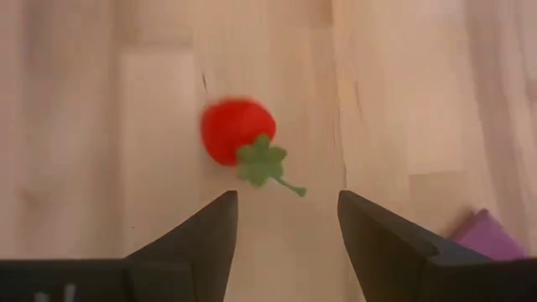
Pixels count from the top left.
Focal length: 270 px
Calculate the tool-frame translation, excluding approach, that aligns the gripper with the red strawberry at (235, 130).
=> left by 26 millimetres / up by 17 millimetres
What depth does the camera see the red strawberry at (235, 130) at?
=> 139 millimetres
